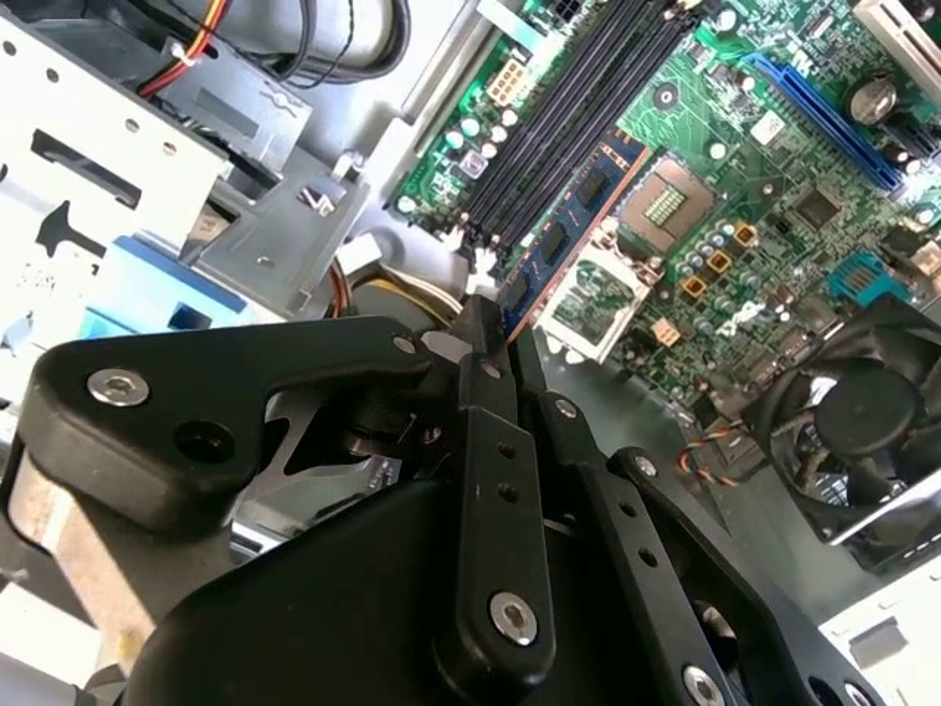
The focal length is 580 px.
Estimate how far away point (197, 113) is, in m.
0.25
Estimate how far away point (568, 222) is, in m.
0.14
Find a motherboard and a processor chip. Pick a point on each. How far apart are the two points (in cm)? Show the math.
Motherboard: pixel (694, 183), depth ≈ 30.0 cm
Processor chip: pixel (668, 205), depth ≈ 30.8 cm
Gap across the image ≈ 1.5 cm
Depth gap = 30.8 − 30.0 = 0.8 cm
Total distance = √(gap across the image² + depth gap²) = √(1.5² + 0.8²) = 1.7 cm
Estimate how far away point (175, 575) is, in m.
0.06
